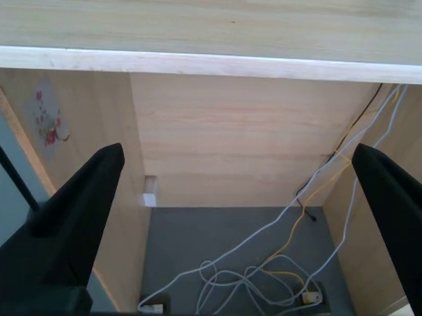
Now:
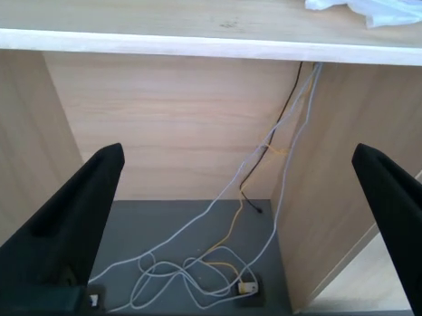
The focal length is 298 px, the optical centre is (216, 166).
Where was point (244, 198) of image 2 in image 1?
[300, 206]
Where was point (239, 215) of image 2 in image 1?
[298, 223]
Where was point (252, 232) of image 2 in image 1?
[308, 240]
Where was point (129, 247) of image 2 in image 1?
[188, 256]
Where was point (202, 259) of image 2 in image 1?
[263, 268]
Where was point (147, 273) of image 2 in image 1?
[210, 283]
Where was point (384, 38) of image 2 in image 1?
out of view
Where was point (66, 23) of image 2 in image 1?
[325, 53]
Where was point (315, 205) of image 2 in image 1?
hidden
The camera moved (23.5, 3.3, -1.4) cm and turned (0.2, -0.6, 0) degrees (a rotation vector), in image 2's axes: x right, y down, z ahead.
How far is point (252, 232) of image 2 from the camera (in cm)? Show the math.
In image 1: (308, 240)
Lens distortion: small
With the camera's turn undone = (308, 240) rotated by (-0.2, 0.6, 0) degrees = (312, 241)
Parallax in x = 312 − 252 = 60 px
Pixels from centre = 312 − 216 = 96 px
Depth = (focal length × move right − pixels from centre × move ahead) / parallax = (298 × 23.5 − 96 × (-1.4)) / 60 = (7003 − (-134.4)) / 60 = 7137.4 / 60 = 119.0 cm
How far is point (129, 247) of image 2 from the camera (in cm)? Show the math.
In image 1: (188, 256)
Lens distortion: small
With the camera's turn undone = (188, 256) rotated by (-0.2, 0.6, 0) degrees = (191, 257)
Parallax in x = 191 − 129 = 62 px
Pixels from centre = 191 − 216 = -25 px
Depth = (focal length × move right − pixels from centre × move ahead) / parallax = (298 × 23.5 − (-25) × (-1.4)) / 62 = (7003 − 35) / 62 = 6968 / 62 = 112.4 cm
